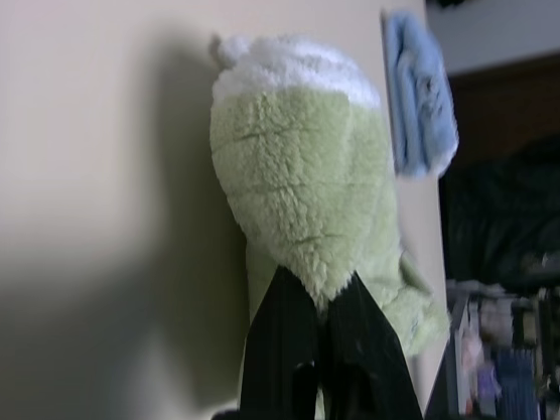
Distance of the spot at pixel column 284, row 86 from the lens, in cm? Return JSON. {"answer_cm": 10.5}
Now find how far the spot at pixel column 347, row 279 is from the spot at pixel column 284, row 86. (in cm) Return JSON. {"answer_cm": 5.2}
Let me know the depth of the spot at pixel column 239, row 122. (in cm) Return JSON. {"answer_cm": 10.5}
